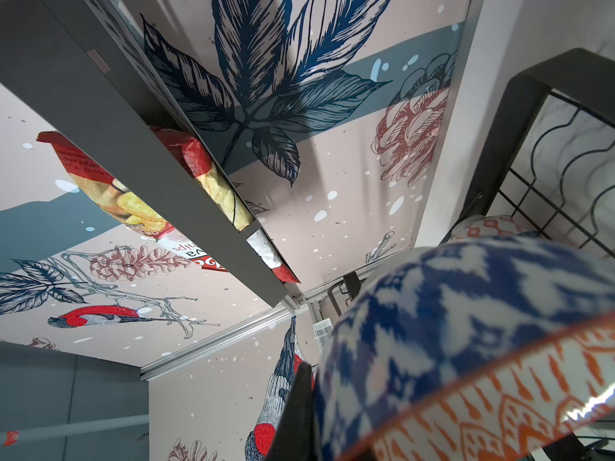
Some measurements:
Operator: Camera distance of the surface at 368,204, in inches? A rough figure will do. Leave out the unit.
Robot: 24
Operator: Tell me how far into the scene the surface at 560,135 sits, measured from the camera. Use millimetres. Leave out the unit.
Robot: 227
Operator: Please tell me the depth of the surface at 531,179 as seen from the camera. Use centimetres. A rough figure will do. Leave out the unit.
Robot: 27
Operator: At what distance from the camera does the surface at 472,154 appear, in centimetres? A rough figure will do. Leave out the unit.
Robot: 38
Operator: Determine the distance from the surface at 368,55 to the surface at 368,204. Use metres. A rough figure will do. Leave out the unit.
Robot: 0.31
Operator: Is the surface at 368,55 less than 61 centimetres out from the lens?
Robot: Yes
